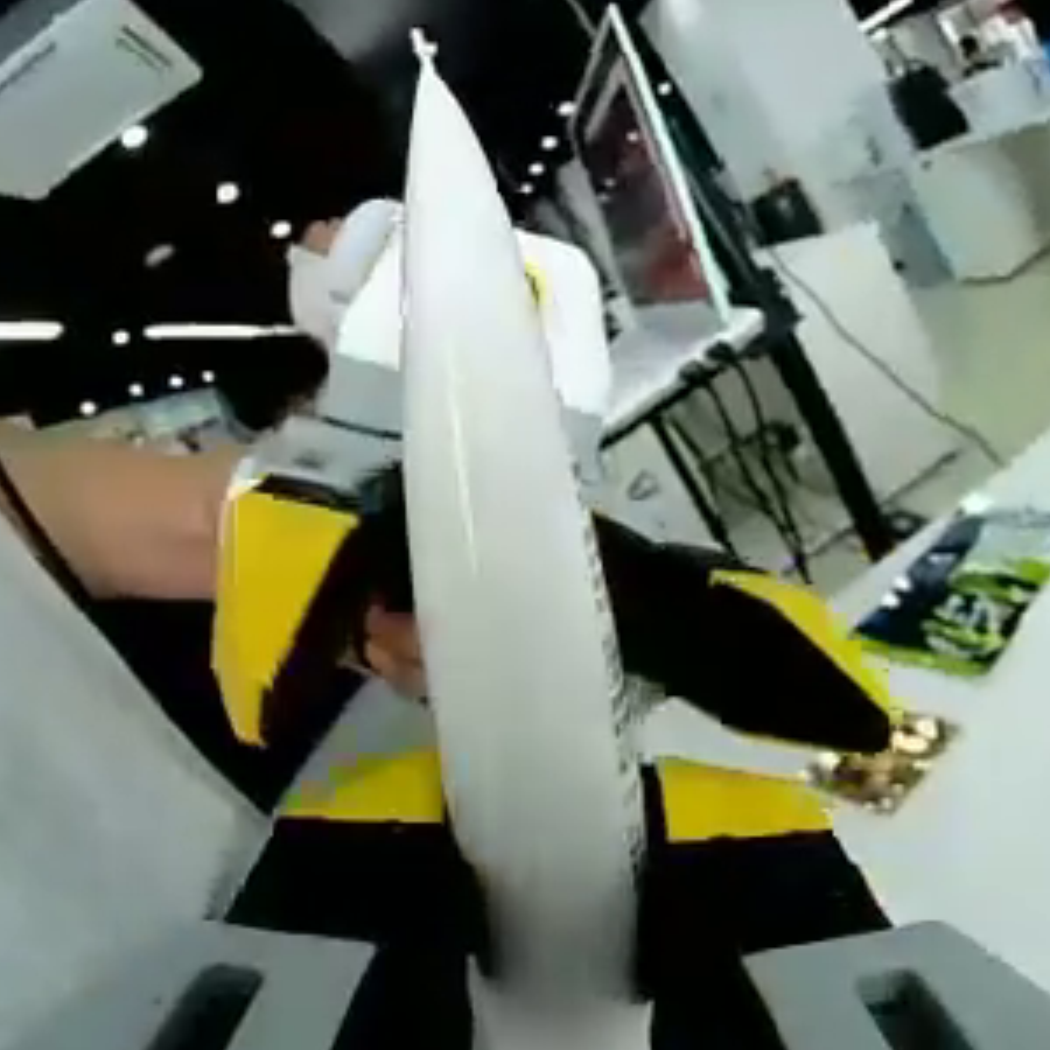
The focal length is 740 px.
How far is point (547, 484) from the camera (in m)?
0.091
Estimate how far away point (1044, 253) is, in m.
3.099
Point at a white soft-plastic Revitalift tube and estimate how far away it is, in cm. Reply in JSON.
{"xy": [519, 635], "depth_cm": 8.5}
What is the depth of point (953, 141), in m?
2.946
